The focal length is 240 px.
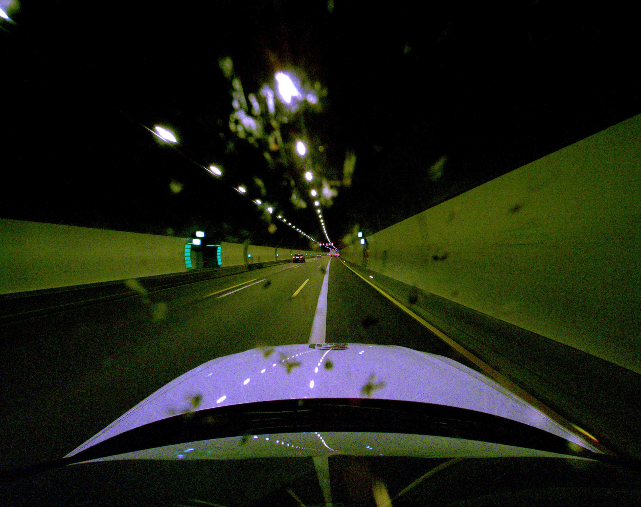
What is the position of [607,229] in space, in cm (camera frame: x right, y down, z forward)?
(384, -31, 326)

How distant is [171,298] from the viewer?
295 inches

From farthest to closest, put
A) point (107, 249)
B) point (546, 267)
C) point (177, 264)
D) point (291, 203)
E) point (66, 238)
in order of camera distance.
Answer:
point (291, 203) > point (177, 264) > point (107, 249) > point (66, 238) > point (546, 267)

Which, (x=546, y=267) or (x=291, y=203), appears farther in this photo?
(x=291, y=203)

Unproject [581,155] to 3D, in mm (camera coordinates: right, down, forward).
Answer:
(3711, -1378, 3470)

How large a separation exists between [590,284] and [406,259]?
8.29 meters

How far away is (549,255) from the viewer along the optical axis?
4.11 m

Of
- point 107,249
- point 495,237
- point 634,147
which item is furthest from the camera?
point 107,249

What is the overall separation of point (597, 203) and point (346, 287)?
27.1 feet

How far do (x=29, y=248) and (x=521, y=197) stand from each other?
58.0 feet

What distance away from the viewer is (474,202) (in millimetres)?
6077

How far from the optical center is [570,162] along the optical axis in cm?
364

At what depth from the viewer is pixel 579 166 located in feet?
11.5

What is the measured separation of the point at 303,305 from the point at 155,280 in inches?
299

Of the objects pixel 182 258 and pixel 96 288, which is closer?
pixel 96 288

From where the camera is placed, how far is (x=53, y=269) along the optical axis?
441 inches

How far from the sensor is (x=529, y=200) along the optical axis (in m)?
4.49

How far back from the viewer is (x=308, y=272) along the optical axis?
61.2ft

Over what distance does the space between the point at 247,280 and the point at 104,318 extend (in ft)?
24.6

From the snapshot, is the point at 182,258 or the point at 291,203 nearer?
the point at 182,258

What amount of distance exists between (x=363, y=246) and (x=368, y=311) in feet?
66.7

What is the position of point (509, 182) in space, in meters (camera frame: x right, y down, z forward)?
(3.72, -1.38, 4.84)

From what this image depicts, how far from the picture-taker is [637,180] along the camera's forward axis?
2903 mm
